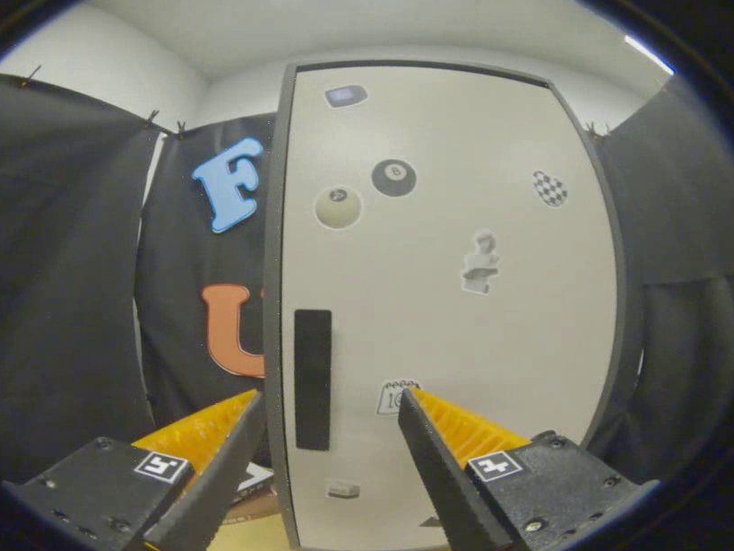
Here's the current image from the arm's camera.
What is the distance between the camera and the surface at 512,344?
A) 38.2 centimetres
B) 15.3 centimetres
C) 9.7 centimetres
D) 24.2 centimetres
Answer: D)
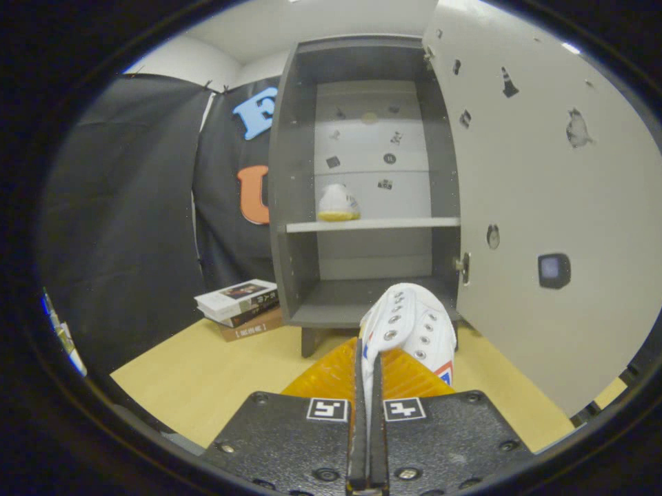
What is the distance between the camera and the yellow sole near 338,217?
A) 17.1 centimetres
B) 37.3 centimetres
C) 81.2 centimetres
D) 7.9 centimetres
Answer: B)
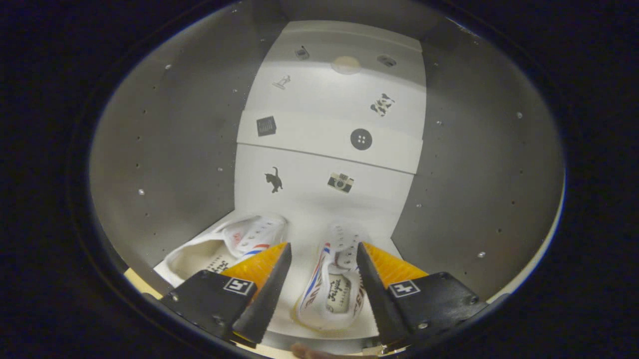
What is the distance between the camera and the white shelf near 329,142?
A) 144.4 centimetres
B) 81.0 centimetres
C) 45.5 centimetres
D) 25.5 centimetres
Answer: D)
